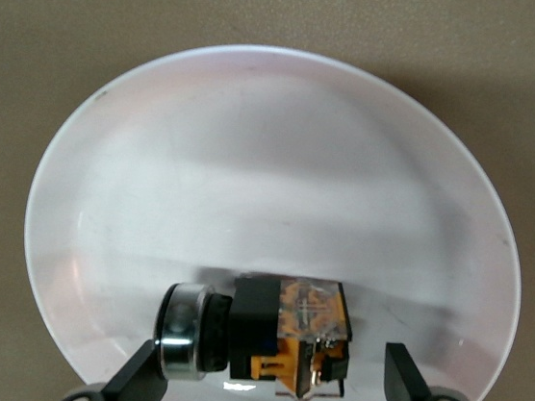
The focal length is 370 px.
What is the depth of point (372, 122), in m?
0.12
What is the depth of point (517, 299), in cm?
12.3
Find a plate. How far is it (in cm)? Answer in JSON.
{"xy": [264, 157], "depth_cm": 13.5}
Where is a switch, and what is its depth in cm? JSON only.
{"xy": [272, 335], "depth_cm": 12.3}
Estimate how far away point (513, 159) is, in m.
0.13
